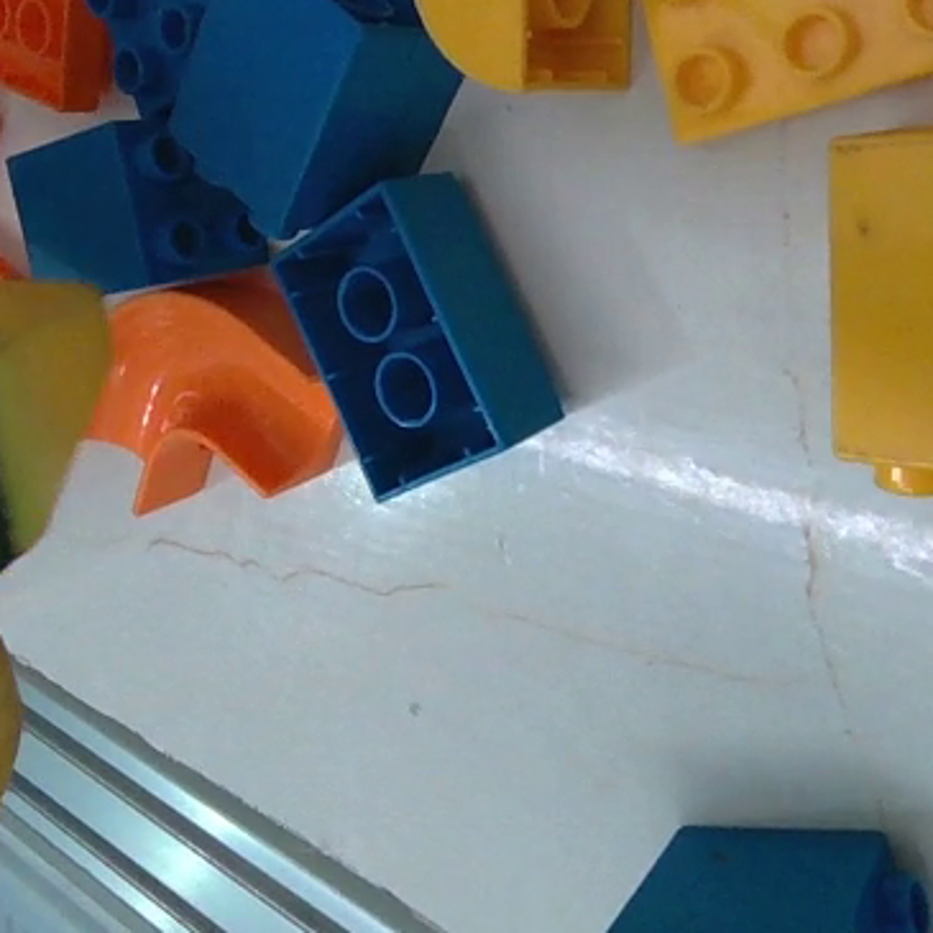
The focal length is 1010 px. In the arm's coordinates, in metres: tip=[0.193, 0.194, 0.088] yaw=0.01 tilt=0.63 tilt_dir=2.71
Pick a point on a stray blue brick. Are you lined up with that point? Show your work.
Stray blue brick: pixel (760, 895)
Spot straight below the gripper: (782, 454)
Gap right in the picture ≈ 0.006 m (measured in the arm's xy plane; from this camera angle, the point appears left of the landing spot)
Gap up in the picture ≈ -0.066 m
Picture right, in the arm's axes = (cos(yaw), sin(yaw)) = (cos(0.01), sin(0.01)) = (1.000, 0.010)
Picture up, in the arm's axes = (-sin(yaw), cos(yaw)) = (-0.010, 1.000)
Move = gap right · picture right + gap up · picture up = 0.006 · (1.000, 0.010) + (-0.066) · (-0.010, 1.000) = (0.007, -0.066) m
Target = tip + move = (0.193, 0.194) + (0.007, -0.066) = (0.200, 0.128) m
Length of the move = √(0.007² + (-0.066)²) = 0.066 m
Lined up (within 0.02 m)? 0.066 ≥ 0.02, so no
